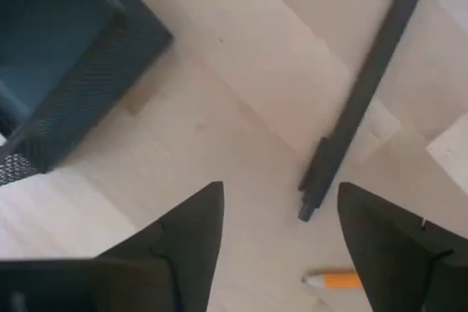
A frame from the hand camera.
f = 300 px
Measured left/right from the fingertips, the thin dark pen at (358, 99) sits 3.6 centimetres right.
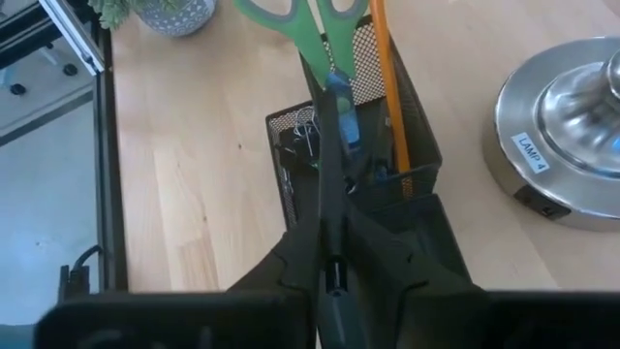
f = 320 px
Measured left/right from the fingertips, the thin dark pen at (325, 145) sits 0.4 centimetres left.
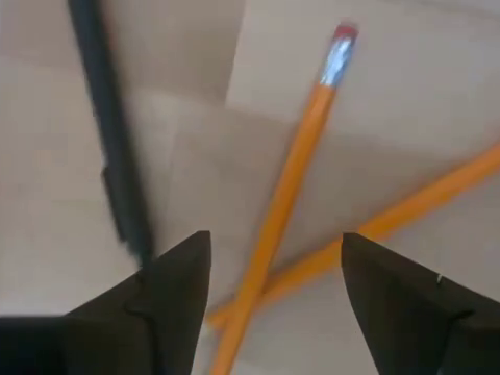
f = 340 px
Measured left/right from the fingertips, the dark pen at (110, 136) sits 6.2 centimetres left.
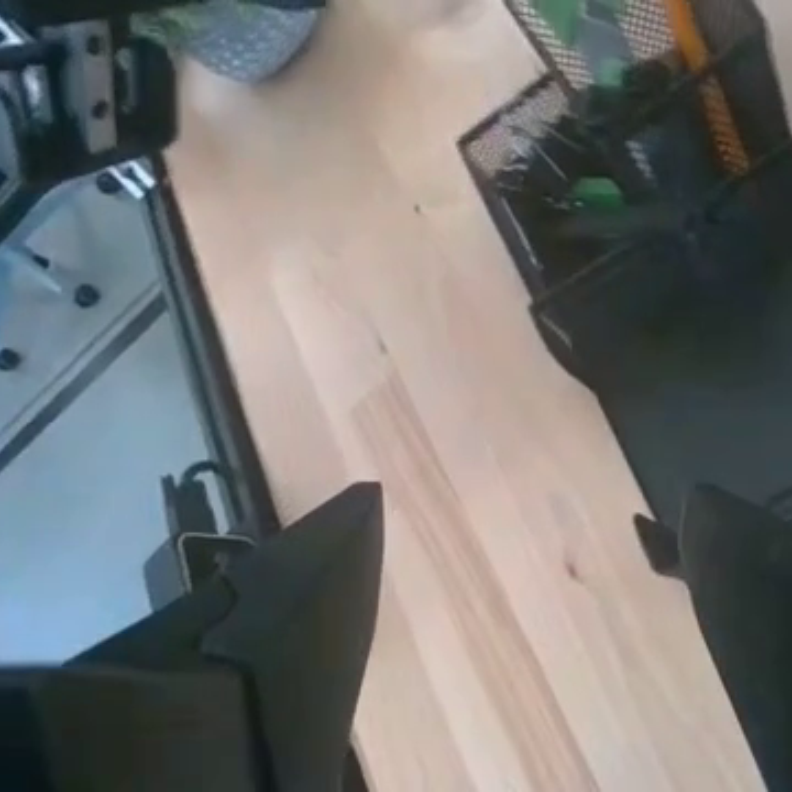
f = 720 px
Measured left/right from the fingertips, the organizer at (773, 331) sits 9.4 centimetres right.
